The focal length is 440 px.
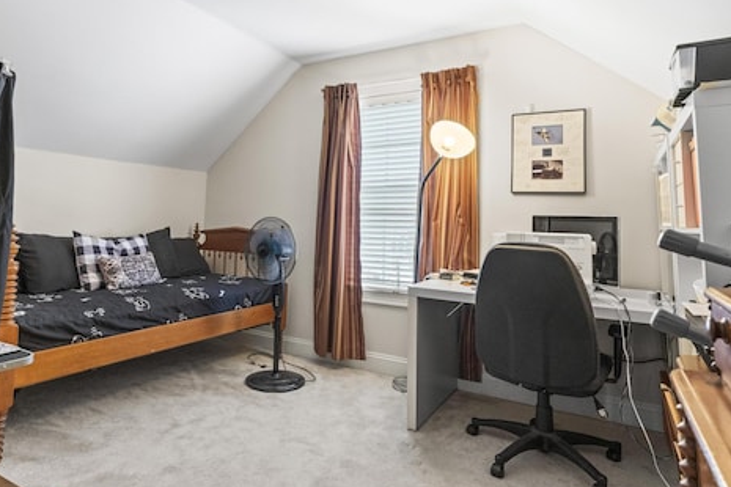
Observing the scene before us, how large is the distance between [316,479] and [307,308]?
190 centimetres

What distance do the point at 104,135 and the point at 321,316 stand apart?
2.17 m

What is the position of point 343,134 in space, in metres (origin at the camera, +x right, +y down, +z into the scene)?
(-0.19, -0.85, 3.45)

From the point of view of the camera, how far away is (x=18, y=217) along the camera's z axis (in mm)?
2831

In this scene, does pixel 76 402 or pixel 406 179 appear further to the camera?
pixel 406 179

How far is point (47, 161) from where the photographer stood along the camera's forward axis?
3.03 m

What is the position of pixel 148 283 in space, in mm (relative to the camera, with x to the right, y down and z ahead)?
(-1624, 300, 3157)

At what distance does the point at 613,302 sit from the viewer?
2.19m

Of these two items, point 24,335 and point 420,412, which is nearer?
point 24,335

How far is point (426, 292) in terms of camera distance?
242 cm

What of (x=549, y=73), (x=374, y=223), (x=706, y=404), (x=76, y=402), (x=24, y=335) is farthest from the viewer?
(x=374, y=223)

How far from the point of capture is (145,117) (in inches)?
129

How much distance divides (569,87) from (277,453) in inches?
106

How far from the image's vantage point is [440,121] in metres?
2.85

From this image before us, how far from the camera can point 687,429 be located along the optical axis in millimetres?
775

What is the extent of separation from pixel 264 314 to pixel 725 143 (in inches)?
115

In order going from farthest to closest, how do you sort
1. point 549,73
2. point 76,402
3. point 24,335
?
point 549,73
point 76,402
point 24,335

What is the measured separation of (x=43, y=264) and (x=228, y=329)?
129 centimetres

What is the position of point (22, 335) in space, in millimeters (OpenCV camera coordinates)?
(-1629, 438, 1949)

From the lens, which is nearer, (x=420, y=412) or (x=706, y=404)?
(x=706, y=404)

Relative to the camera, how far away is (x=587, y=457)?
2.27 metres

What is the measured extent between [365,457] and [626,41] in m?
2.35

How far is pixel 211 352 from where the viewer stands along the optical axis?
363 cm
